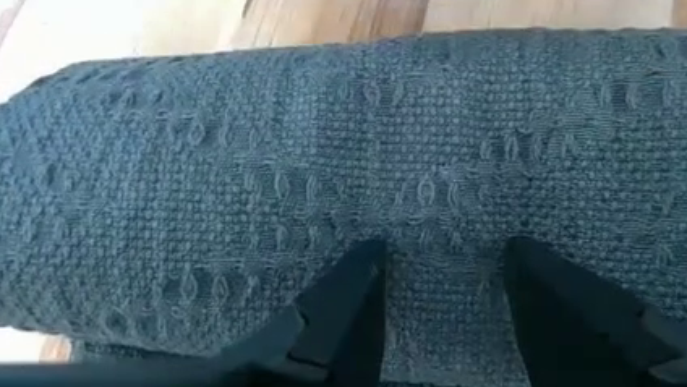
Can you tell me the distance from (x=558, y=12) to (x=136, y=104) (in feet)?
0.390

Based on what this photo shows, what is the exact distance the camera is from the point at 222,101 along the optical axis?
0.132 meters

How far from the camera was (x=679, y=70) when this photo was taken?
3.97 inches

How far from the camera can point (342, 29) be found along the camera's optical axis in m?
0.164

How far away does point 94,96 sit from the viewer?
144 millimetres

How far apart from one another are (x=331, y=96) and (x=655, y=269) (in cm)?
7.8

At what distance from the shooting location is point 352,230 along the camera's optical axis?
114mm

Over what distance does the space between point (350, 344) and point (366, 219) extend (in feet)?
0.160

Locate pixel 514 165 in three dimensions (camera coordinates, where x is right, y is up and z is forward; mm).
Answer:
(36, 6, 106)

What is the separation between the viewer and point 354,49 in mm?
129

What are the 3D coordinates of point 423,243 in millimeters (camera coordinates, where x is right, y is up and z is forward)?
(17, -10, 109)

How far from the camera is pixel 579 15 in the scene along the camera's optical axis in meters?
0.144

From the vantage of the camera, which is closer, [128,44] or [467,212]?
[467,212]

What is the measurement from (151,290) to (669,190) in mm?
112

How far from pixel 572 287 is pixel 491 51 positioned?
6.1 centimetres

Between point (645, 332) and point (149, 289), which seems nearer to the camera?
point (645, 332)

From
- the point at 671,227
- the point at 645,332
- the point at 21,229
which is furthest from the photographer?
the point at 21,229

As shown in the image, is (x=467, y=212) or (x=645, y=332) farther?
(x=467, y=212)

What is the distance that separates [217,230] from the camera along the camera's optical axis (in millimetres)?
122

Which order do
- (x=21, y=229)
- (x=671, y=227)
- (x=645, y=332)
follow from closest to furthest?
(x=645, y=332) < (x=671, y=227) < (x=21, y=229)

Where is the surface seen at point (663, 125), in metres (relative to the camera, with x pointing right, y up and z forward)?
(0.064, 0.014, 0.098)

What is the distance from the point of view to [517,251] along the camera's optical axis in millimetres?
96

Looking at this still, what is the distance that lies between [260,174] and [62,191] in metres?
0.051
